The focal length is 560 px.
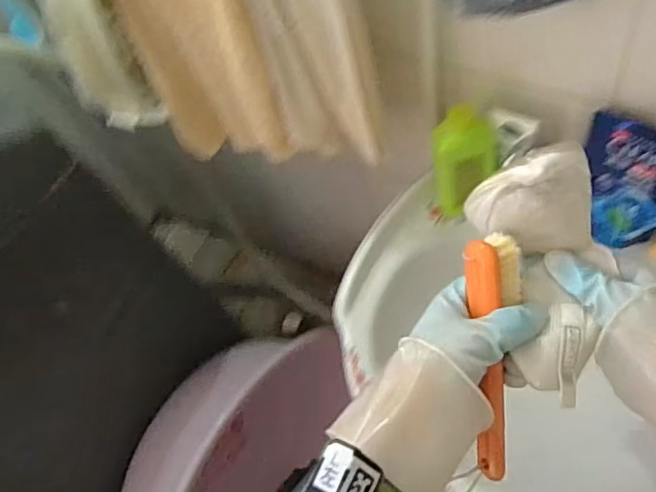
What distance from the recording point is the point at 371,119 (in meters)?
0.635

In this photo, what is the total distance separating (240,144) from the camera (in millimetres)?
785

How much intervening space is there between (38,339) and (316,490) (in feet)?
2.496

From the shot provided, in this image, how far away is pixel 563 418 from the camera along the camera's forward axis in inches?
34.38

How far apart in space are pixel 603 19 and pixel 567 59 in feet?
0.243

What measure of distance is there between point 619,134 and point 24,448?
3.407ft

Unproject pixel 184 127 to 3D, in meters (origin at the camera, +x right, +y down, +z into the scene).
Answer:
(-0.184, -0.162, 0.790)

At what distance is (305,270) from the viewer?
1.403 metres

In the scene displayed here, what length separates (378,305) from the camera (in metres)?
0.722

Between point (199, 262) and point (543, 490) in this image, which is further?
point (199, 262)

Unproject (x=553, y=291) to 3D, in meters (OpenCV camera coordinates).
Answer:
(0.160, 0.033, 0.381)

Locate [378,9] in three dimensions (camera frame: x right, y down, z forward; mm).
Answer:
(52, -243, 555)

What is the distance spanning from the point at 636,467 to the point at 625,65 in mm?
596

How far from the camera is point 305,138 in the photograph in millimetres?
691

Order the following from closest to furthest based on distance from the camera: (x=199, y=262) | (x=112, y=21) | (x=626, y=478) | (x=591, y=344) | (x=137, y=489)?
(x=591, y=344)
(x=112, y=21)
(x=626, y=478)
(x=137, y=489)
(x=199, y=262)

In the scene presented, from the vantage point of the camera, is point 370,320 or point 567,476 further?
point 567,476

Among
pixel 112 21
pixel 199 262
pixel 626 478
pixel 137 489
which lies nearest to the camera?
pixel 112 21

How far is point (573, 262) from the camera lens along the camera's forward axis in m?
0.368

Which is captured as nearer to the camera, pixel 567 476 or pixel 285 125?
pixel 285 125

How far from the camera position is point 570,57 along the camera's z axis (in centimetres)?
56.3

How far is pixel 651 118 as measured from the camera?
1.870 feet

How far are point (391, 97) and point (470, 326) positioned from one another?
1.306ft

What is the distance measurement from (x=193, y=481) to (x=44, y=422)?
33.8 cm
